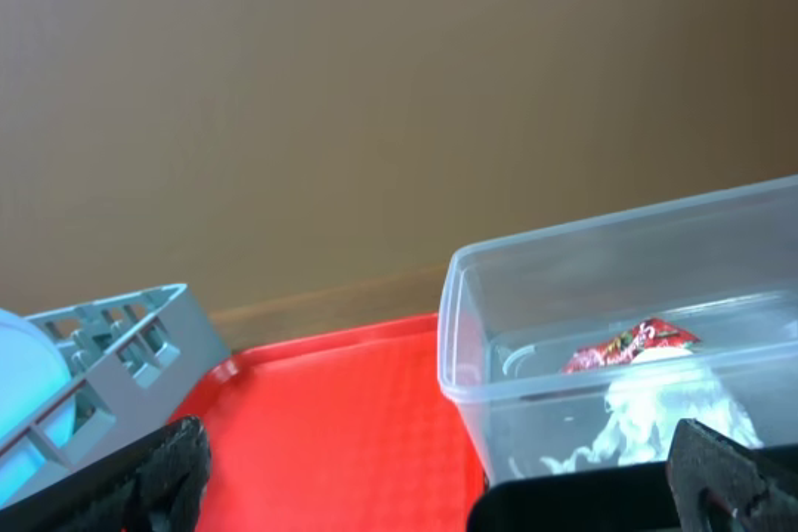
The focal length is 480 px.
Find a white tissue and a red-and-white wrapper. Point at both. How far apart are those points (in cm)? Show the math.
White tissue: at (665, 407), depth ≈ 23.2 cm
Red-and-white wrapper: at (634, 348), depth ≈ 36.5 cm
Offset in the image plane ≈ 3.9 cm
Depth offset = 36.5 − 23.2 = 13.3 cm
Straight-line distance = √(offset in the image plane² + depth offset²) = √(3.9² + 13.3²) = 13.9 cm
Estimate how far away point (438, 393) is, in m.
0.396
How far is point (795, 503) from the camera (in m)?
0.063
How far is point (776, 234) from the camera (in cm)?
36.2
